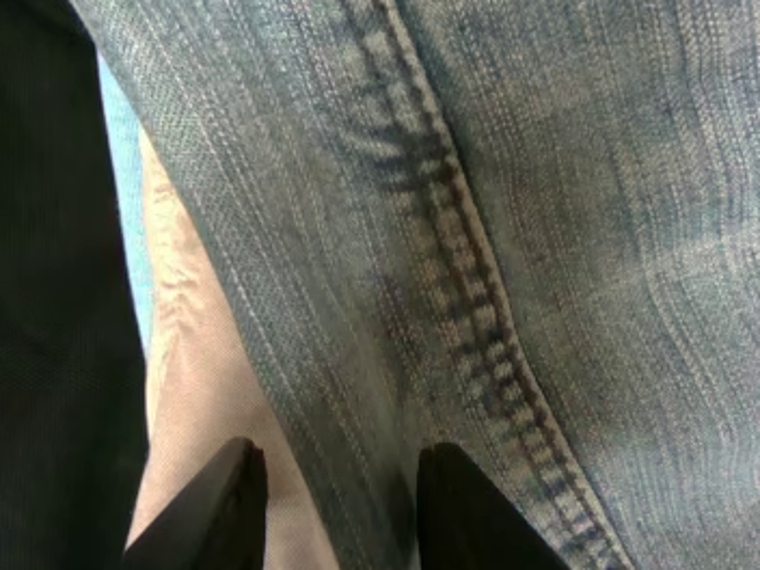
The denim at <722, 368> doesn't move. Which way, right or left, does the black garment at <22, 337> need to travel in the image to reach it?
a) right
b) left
a
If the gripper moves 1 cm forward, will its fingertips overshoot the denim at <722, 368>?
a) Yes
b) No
b
